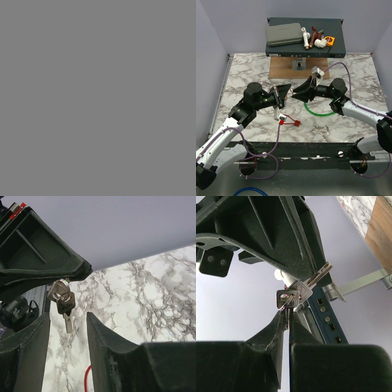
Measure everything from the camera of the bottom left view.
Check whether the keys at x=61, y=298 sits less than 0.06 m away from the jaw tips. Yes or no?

yes

